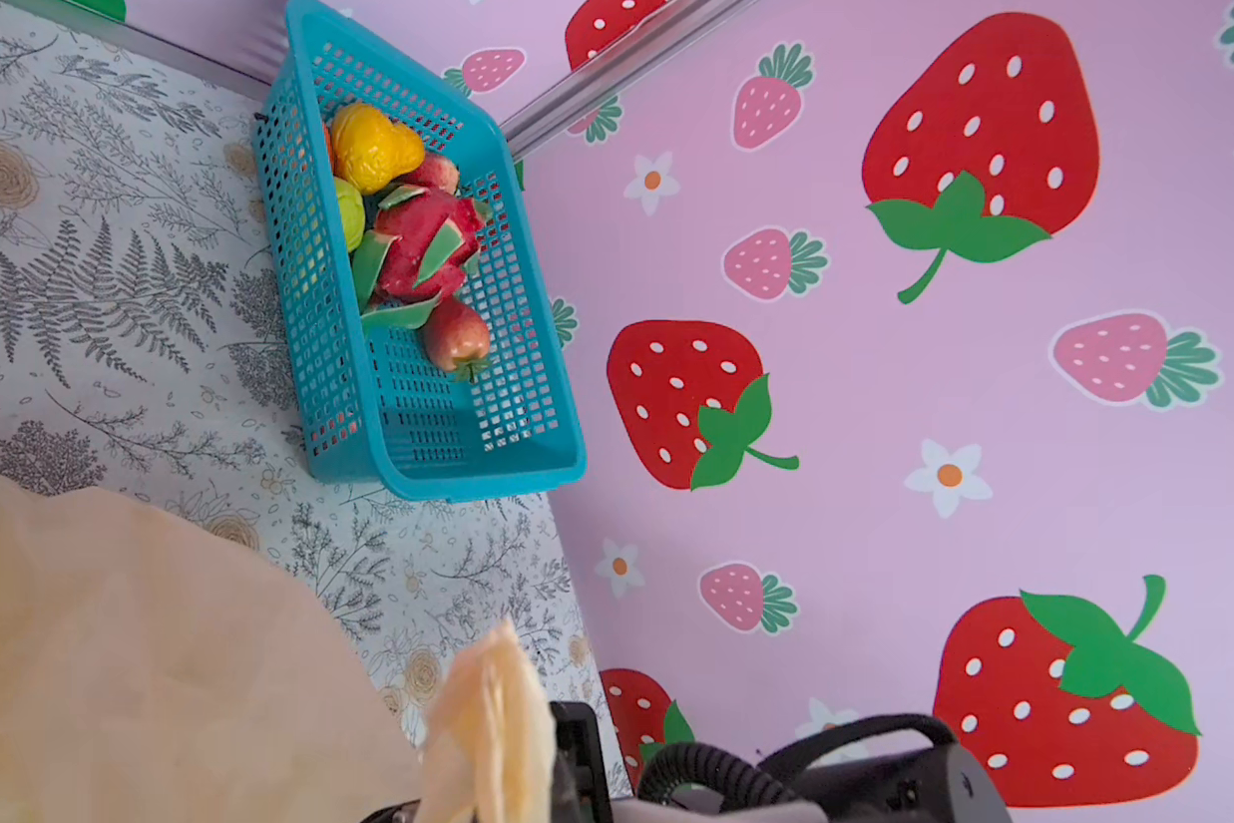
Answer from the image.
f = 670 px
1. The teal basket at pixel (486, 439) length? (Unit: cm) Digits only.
36.0
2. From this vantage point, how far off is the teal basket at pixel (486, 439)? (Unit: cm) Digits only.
65.2
